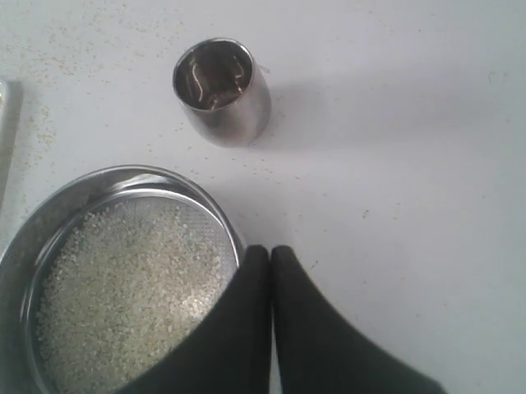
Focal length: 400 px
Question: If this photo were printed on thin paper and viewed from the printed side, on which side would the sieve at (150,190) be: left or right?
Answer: left

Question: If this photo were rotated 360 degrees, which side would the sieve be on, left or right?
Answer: left

